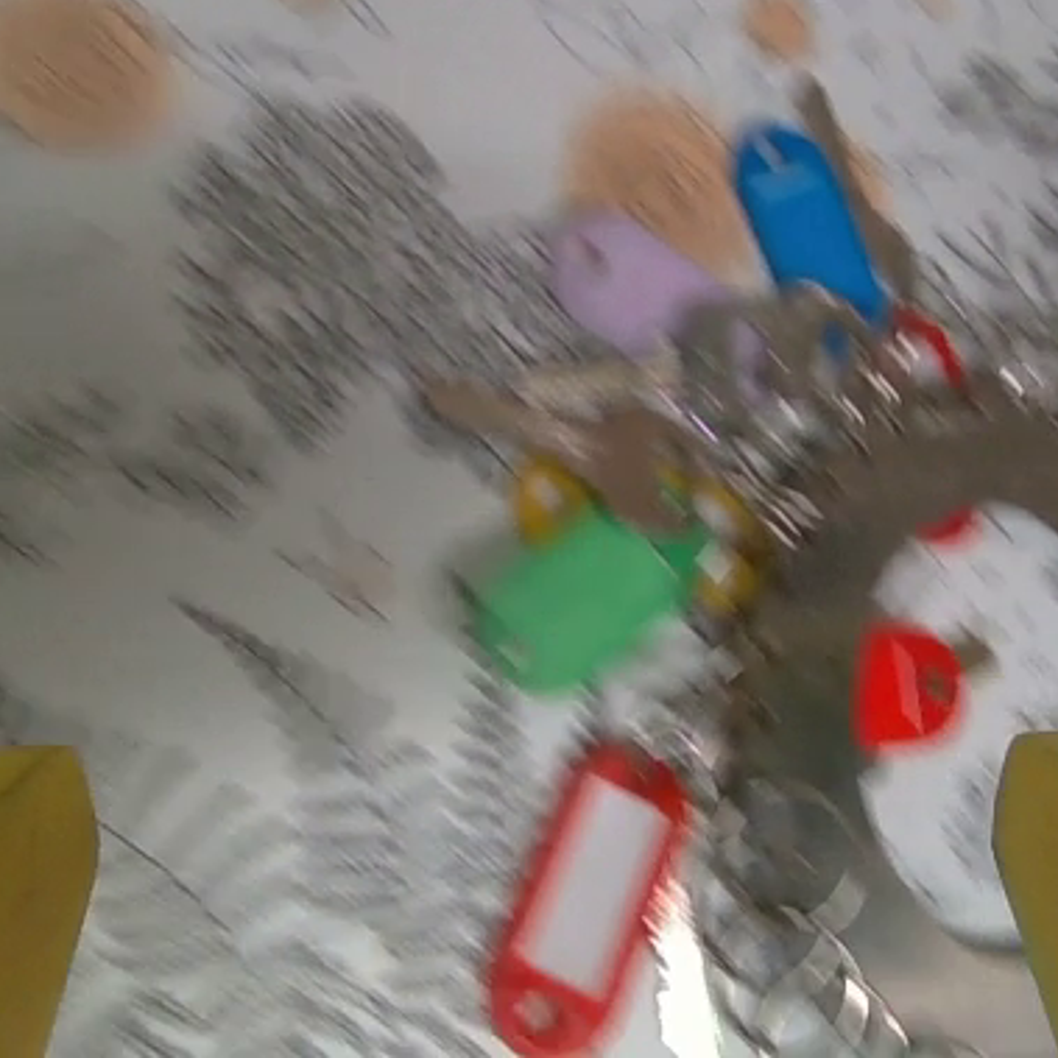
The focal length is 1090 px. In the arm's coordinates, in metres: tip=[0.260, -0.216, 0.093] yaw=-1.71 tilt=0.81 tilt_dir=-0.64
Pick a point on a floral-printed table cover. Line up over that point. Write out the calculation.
Floral-printed table cover: at (26, 436)
Going straight down, the gripper lands at: (308, 735)
Offset right in the picture ≈ -0.042 m
Offset up in the picture ≈ 0.043 m
Picture right, in the arm's axes = (cos(yaw), sin(yaw)) = (cos(-1.71), sin(-1.71)) = (-0.139, -0.990)
Picture up, in the arm's axes = (-sin(yaw), cos(yaw)) = (0.990, -0.139)
Move = offset right · picture right + offset up · picture up = -0.042 · (-0.139, -0.990) + 0.043 · (0.990, -0.139) = (0.048, 0.036) m
New position = tip + move = (0.260, -0.216) + (0.048, 0.036) = (0.308, -0.180) m
Distance to move = √(0.048² + 0.036²) = 0.060 m
Lined up already (within 0.02 m)? 0.060 ≥ 0.02, so no
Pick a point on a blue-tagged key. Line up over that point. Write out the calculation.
Blue-tagged key: at (788, 191)
Going straight down, the gripper lands at: (308, 735)
Offset right in the picture ≈ 0.093 m
Offset up in the picture ≈ 0.101 m
Picture right, in the arm's axes = (cos(yaw), sin(yaw)) = (cos(-1.71), sin(-1.71)) = (-0.139, -0.990)
Picture up, in the arm's axes = (-sin(yaw), cos(yaw)) = (0.990, -0.139)
Move = offset right · picture right + offset up · picture up = 0.093 · (-0.139, -0.990) + 0.101 · (0.990, -0.139) = (0.087, -0.106) m
New position = tip + move = (0.260, -0.216) + (0.087, -0.106) = (0.347, -0.322) m
Distance to move = √(0.087² + (-0.106)²) = 0.137 m
Lined up already (within 0.02 m)? 0.137 ≥ 0.02, so no
